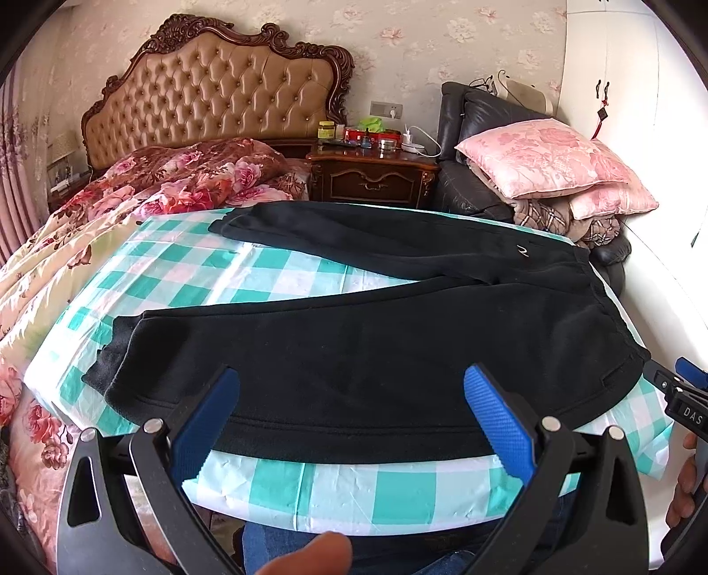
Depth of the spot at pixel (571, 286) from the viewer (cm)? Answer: approximately 37.9 cm
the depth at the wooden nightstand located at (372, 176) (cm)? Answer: approximately 111.9 cm
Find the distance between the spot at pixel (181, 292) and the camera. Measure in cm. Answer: approximately 38.9 cm
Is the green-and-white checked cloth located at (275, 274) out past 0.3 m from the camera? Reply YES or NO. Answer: YES
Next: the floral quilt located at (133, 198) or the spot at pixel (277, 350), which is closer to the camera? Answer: the spot at pixel (277, 350)
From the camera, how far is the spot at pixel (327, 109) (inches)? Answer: approximately 48.1 in
